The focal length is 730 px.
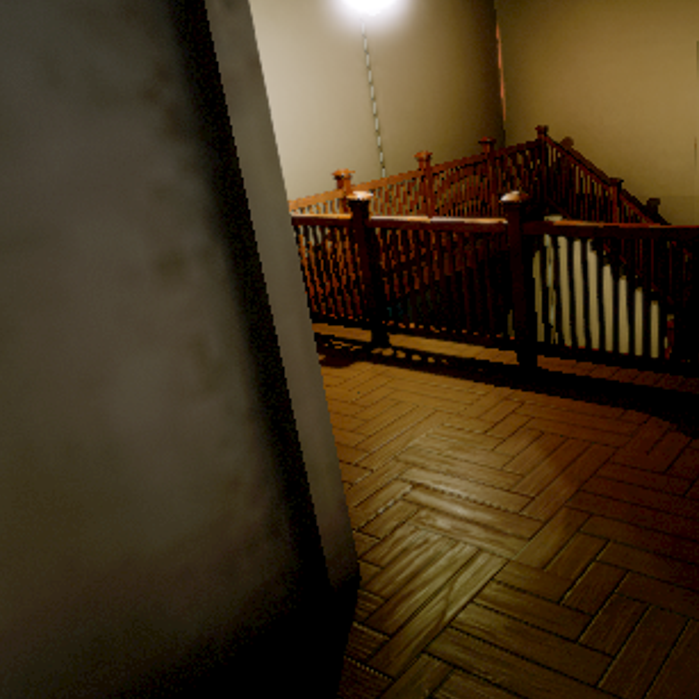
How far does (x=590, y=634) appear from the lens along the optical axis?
2283 millimetres

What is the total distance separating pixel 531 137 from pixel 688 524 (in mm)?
8839

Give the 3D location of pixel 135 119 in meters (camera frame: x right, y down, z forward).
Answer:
(-0.53, -0.59, 2.07)

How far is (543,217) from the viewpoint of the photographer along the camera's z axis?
30.0ft

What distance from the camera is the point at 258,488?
8.19 ft

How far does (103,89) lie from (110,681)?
162 cm

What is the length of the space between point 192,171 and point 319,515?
3.97ft

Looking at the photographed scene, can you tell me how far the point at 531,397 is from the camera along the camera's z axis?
4115 millimetres

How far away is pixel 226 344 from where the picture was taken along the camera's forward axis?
2344 millimetres

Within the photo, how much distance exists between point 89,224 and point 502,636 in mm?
1763

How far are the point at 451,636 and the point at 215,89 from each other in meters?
1.86

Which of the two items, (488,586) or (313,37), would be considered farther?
(313,37)

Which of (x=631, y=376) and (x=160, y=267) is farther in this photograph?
(x=631, y=376)

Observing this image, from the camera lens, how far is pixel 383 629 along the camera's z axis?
252 cm

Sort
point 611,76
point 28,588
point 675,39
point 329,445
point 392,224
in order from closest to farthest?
point 28,588 → point 329,445 → point 392,224 → point 675,39 → point 611,76

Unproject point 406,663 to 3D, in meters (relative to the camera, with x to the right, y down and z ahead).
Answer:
(0.20, 1.04, 2.34)

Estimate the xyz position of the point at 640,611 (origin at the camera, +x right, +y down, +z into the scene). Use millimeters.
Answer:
(1006, 906, 2330)

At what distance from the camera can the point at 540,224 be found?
4.10 m

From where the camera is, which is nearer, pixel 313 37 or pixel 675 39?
pixel 313 37

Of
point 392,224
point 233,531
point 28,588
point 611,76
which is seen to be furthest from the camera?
point 611,76

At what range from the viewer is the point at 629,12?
9041 millimetres

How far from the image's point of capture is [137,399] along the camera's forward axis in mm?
2157

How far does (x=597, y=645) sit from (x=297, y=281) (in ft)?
5.04
